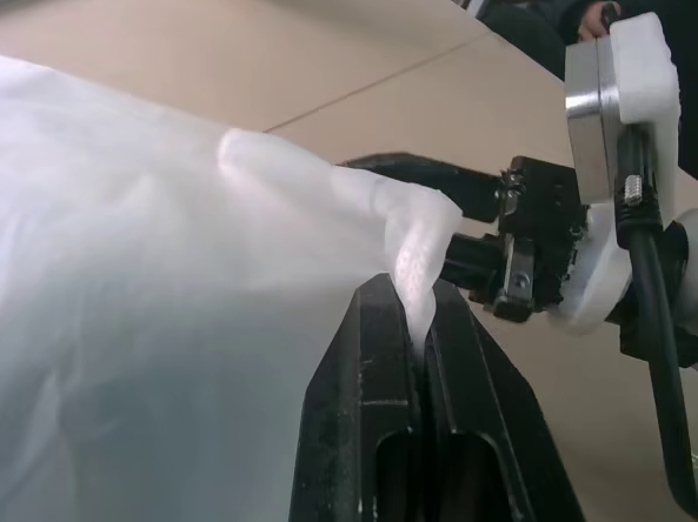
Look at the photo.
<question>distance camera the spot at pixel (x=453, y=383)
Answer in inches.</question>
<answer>About 2.5in.</answer>
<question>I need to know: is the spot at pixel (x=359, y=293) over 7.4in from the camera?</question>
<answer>No.</answer>
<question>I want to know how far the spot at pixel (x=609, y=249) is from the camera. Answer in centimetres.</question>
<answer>About 15.0cm.</answer>
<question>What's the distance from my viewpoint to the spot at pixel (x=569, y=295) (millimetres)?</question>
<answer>About 165mm.</answer>
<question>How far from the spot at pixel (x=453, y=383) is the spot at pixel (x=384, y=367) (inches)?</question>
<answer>About 0.4in.</answer>
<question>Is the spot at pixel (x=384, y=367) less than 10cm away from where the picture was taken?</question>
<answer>Yes.</answer>
